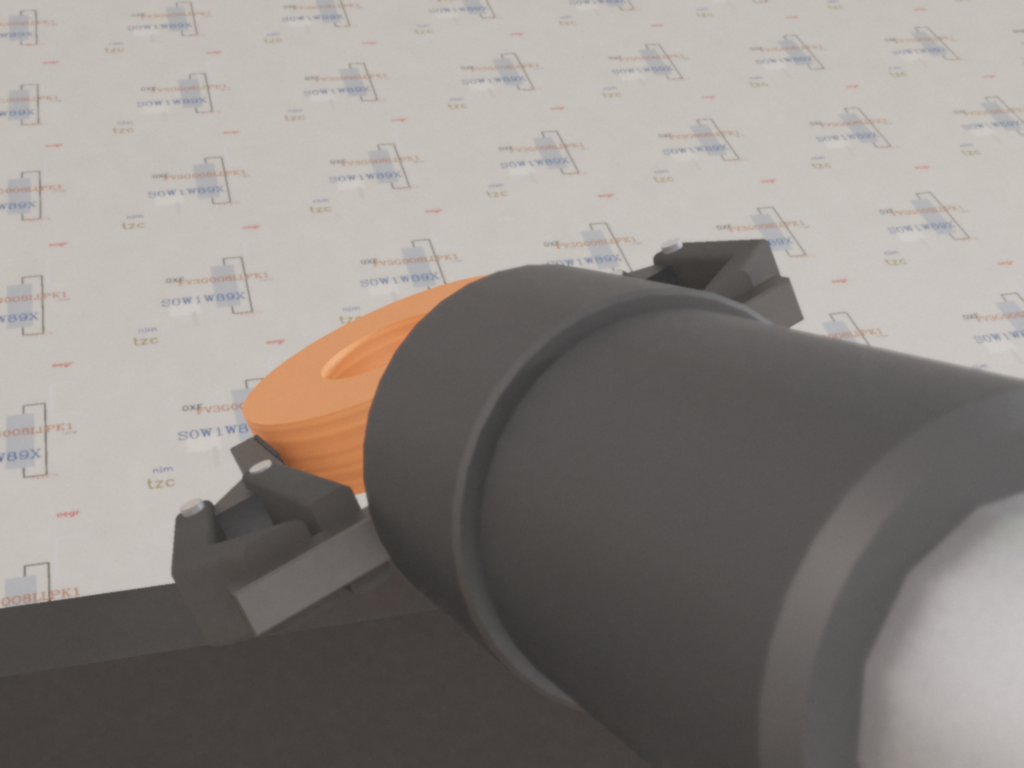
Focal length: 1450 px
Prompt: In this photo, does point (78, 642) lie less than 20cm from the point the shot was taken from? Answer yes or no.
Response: No.

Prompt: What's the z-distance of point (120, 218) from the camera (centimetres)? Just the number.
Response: 214.6

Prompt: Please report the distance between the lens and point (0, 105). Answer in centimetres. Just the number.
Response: 237.1

